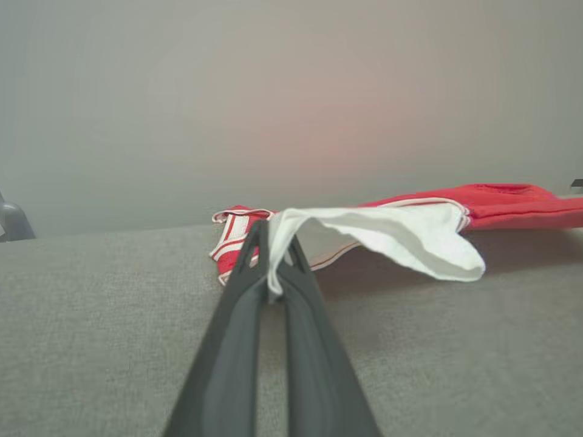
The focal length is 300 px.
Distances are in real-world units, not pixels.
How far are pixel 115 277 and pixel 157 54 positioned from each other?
31.0cm

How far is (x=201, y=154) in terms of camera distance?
0.474m

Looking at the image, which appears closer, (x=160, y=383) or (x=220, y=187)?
(x=160, y=383)

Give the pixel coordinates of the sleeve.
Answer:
(394, 233)

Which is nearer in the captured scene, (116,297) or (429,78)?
(116,297)

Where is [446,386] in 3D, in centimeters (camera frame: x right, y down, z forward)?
(9.5, 10.4, 19.2)

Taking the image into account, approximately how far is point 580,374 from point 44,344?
0.360 meters

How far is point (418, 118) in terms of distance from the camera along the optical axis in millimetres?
512

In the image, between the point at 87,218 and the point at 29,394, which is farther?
the point at 87,218

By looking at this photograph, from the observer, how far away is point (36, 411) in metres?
0.146

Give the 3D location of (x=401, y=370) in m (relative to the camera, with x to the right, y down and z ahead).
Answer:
(0.070, 0.097, 0.197)

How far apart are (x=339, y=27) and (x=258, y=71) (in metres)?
0.124

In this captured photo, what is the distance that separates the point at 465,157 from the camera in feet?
1.916

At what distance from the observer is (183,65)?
38.9 centimetres

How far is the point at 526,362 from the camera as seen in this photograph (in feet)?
0.701

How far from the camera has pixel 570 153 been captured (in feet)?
2.076

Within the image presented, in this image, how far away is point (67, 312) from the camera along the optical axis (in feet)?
0.646

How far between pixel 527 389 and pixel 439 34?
44.9 centimetres

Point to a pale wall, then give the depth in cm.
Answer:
(260,91), 43.2 cm
